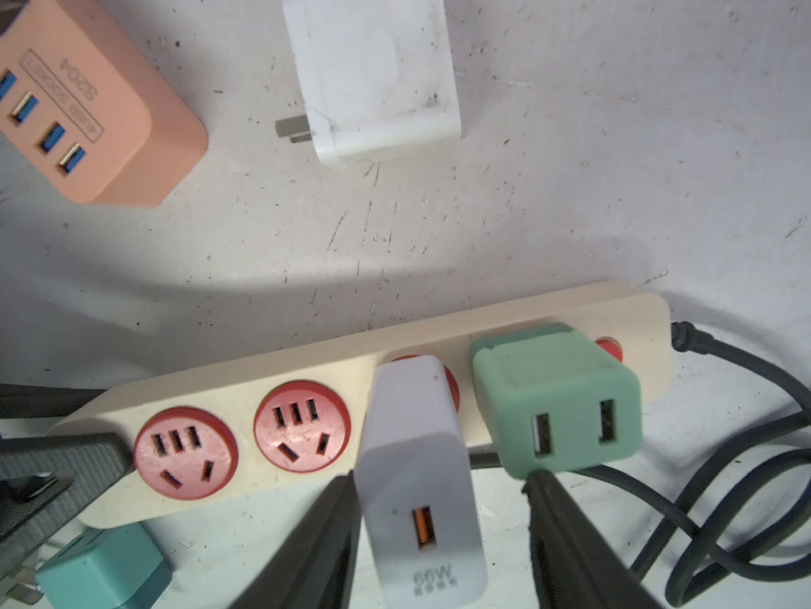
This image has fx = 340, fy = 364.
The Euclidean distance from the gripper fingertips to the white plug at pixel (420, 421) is 0.8 inches.
